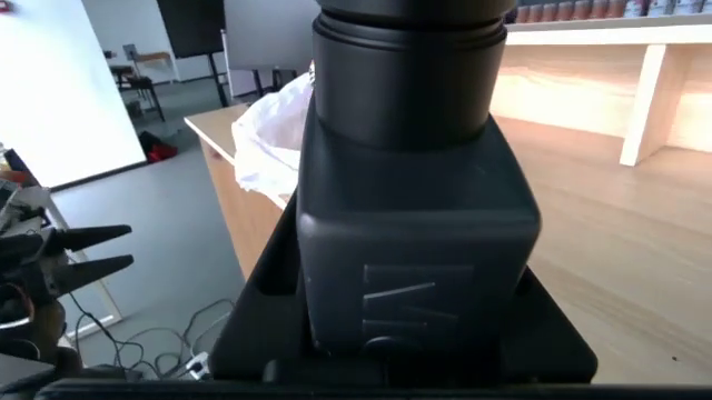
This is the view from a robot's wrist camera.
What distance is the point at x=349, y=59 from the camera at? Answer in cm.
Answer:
5.7 centimetres.
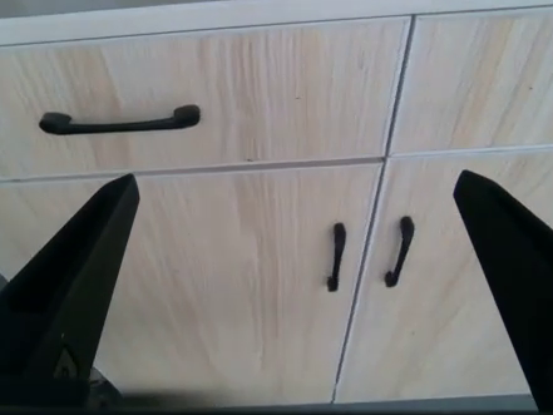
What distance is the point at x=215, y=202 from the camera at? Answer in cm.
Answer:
43.8 centimetres.
